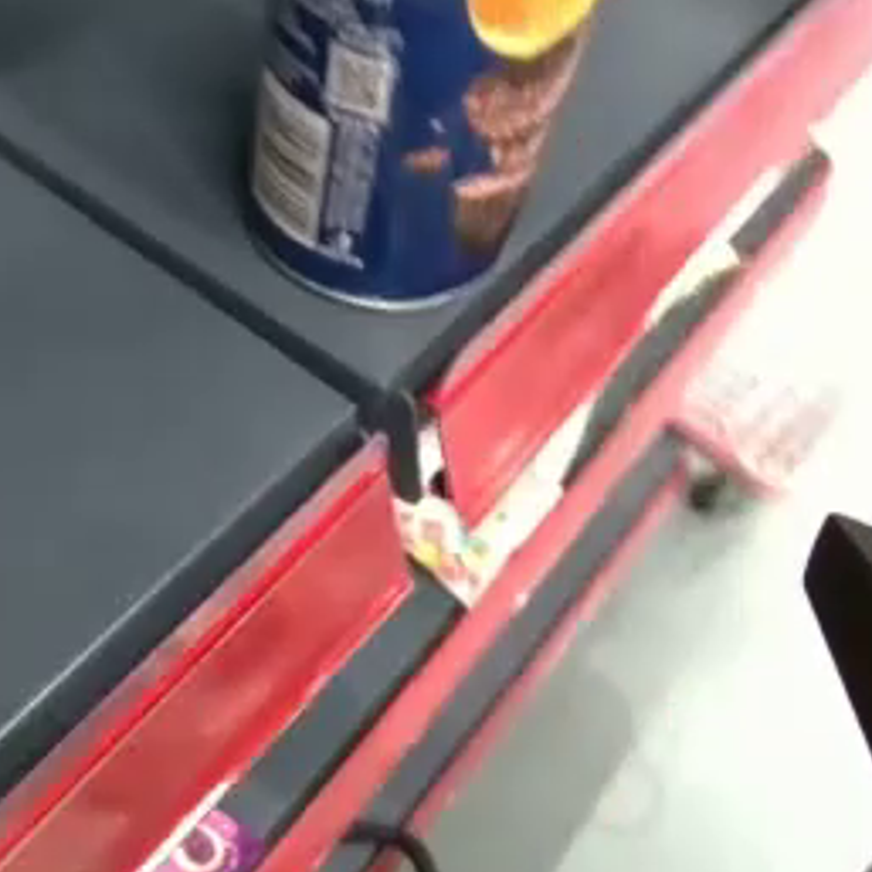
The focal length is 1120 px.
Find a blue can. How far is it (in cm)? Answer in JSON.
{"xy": [422, 55], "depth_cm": 21.1}
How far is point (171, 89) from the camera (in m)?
0.298
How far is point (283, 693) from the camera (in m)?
0.245
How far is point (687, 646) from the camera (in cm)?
134.4
